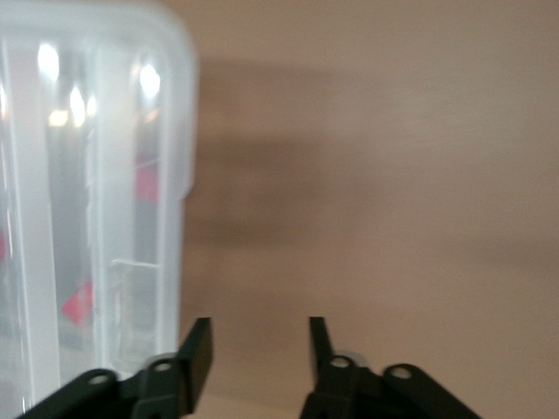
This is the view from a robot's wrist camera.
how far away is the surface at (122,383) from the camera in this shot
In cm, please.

Roughly 11.3 centimeters.

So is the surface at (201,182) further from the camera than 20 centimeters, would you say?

yes

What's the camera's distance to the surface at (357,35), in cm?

Roughly 33.5 centimeters from the viewpoint.

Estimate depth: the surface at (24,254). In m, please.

It's roughly 0.292 meters from the lens.

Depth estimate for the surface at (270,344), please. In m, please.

That's 0.428 meters.

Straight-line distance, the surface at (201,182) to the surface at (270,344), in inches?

Estimated: 8.7 inches.

